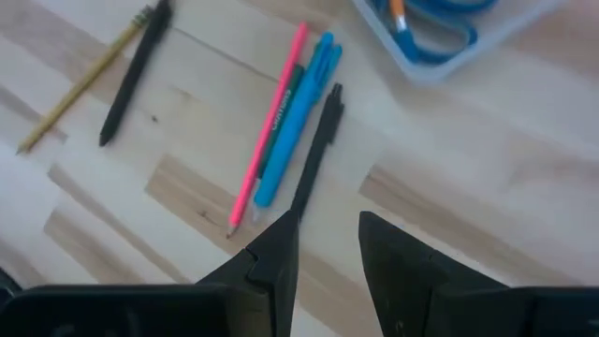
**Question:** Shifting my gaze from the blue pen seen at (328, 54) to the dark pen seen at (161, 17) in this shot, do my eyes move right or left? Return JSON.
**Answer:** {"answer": "left"}

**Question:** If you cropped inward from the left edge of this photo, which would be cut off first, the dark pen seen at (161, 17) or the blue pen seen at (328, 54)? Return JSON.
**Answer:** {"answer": "the dark pen"}

